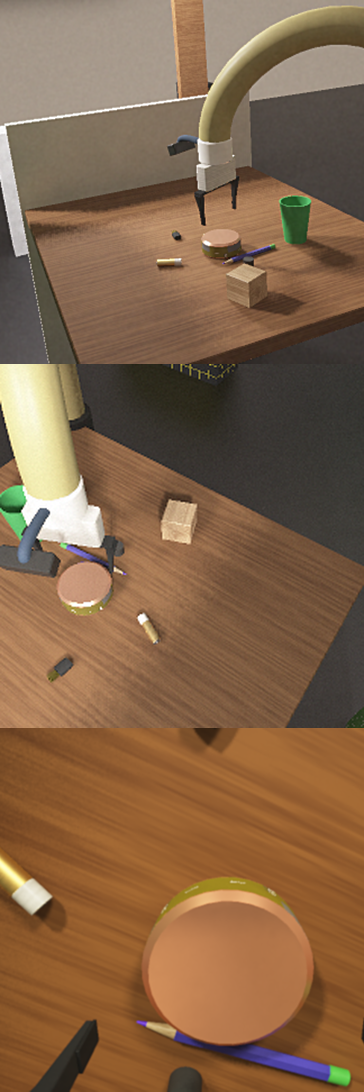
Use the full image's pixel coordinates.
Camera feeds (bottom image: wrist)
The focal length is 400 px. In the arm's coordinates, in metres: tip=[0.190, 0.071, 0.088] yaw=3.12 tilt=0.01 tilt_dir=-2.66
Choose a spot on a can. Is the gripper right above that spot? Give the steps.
Can: at (228, 962)
Going straight down, the gripper lands at: (228, 974)
Offset right in the image ≈ 0.000 m
Offset up in the image ≈ 0.006 m
Image right, in the arm's axes = (cos(yaw), sin(yaw)) = (cos(3.12), sin(3.12)) = (-1.000, 0.022)
Image up, in the arm's axes = (-sin(yaw), cos(yaw)) = (-0.022, -1.000)
Move = offset right × image right + offset up × image up = 0.000 × (-1.000, 0.022) + 0.006 × (-0.022, -1.000) = (0.000, -0.006) m
Target = tip + move = (0.190, 0.071) + (0.000, -0.006) = (0.190, 0.065) m
Distance to move = √(0.000² + (-0.006)²) = 0.006 m
Lined up (within 0.02 m)? 0.006 < 0.02, so yes
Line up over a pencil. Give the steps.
Pencil: at (263, 1056)
Going straight down, the gripper lands at: (228, 974)
Offset right in the image ≈ 0.020 m
Offset up in the image ≈ -0.068 m
Image right, in the arm's axes = (cos(yaw), sin(yaw)) = (cos(3.12), sin(3.12)) = (-1.000, 0.022)
Image up, in the arm's axes = (-sin(yaw), cos(yaw)) = (-0.022, -1.000)
Move = offset right × image right + offset up × image up = 0.020 × (-1.000, 0.022) + (-0.068) × (-0.022, -1.000) = (-0.019, 0.068) m
Target = tip + move = (0.190, 0.071) + (-0.019, 0.068) = (0.171, 0.139) m
Distance to move = √((-0.019)² + 0.068²) = 0.071 m
Lined up to begin with (within 0.02 m)? 0.071 ≥ 0.02, so no
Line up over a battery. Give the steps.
Battery: at (11, 877)
Going straight down, the gripper lands at: (228, 974)
Offset right in the image ≈ -0.108 m
Offset up in the image ≈ 0.044 m
Image right, in the arm's axes = (cos(yaw), sin(yaw)) = (cos(3.12), sin(3.12)) = (-1.000, 0.022)
Image up, in the arm's axes = (-sin(yaw), cos(yaw)) = (-0.022, -1.000)
Move = offset right × image right + offset up × image up = -0.108 × (-1.000, 0.022) + 0.044 × (-0.022, -1.000) = (0.107, -0.046) m
Target = tip + move = (0.190, 0.071) + (0.107, -0.046) = (0.297, 0.025) m
Distance to move = √(0.107² + (-0.046)²) = 0.116 m
Lined up to begin with (within 0.02 m)? 0.116 ≥ 0.02, so no
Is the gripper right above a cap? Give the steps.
Cap: at (185, 1081)
Going straight down, the gripper lands at: (228, 974)
Offset right in the image ≈ -0.026 m
Offset up in the image ≈ -0.083 m
Image right, in the arm's axes = (cos(yaw), sin(yaw)) = (cos(3.12), sin(3.12)) = (-1.000, 0.022)
Image up, in the arm's axes = (-sin(yaw), cos(yaw)) = (-0.022, -1.000)
Move = offset right × image right + offset up × image up = -0.026 × (-1.000, 0.022) + (-0.083) × (-0.022, -1.000) = (0.028, 0.082) m
Target = tip + move = (0.190, 0.071) + (0.028, 0.082) = (0.218, 0.153) m
Distance to move = √(0.028² + 0.082²) = 0.087 m
Lined up (within 0.02 m)? 0.087 ≥ 0.02, so no
